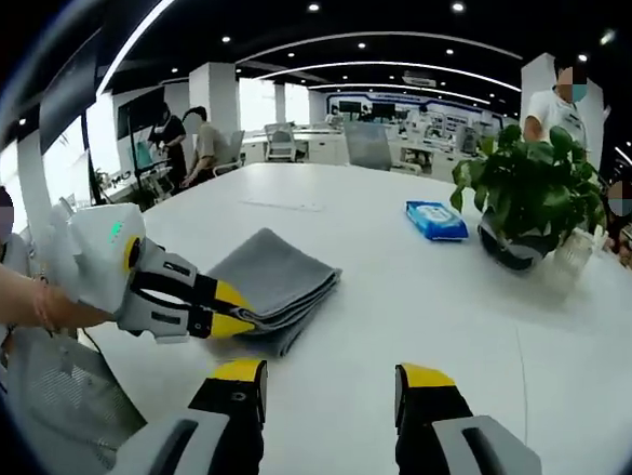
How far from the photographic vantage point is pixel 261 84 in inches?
190.54

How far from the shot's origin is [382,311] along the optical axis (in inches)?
11.48

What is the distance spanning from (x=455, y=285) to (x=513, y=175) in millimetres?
240

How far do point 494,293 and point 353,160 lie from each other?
5.046ft

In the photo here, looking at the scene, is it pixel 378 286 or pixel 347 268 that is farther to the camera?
pixel 347 268

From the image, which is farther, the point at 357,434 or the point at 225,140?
the point at 225,140

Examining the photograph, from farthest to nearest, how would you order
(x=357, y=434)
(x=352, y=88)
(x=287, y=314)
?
(x=352, y=88) > (x=287, y=314) > (x=357, y=434)

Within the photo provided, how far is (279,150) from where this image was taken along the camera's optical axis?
2986mm

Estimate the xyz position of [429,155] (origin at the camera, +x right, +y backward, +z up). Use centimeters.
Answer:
(136.4, -241.7, 103.3)

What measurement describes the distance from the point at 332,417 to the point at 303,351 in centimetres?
8.8

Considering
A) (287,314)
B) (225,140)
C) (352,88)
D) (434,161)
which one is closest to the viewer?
(287,314)

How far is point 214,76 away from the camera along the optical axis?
3.139 m

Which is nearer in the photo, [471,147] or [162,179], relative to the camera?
[162,179]

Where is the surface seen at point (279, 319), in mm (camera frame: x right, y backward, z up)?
(-42, -244, -92)

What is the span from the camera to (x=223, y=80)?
3338mm

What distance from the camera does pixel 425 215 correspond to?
0.497 meters

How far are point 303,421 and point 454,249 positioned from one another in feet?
1.411

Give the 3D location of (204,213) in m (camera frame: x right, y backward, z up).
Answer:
(-0.348, -0.652, 0.079)

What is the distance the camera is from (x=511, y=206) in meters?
0.280

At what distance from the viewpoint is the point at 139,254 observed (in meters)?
0.144

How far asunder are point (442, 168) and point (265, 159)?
7.790 ft

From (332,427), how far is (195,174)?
2.241 meters

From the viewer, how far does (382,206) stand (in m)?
0.641
